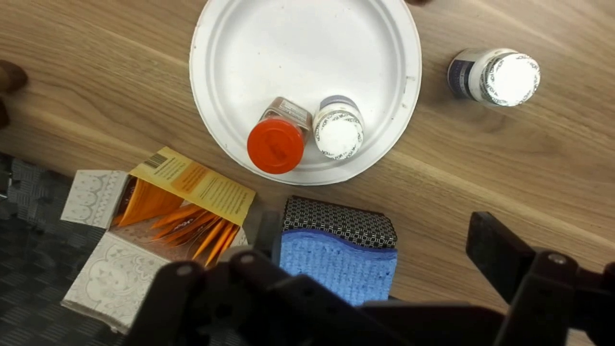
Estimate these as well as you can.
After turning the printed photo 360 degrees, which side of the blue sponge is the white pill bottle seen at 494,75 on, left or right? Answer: right
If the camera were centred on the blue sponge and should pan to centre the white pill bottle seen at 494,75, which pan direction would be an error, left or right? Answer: left
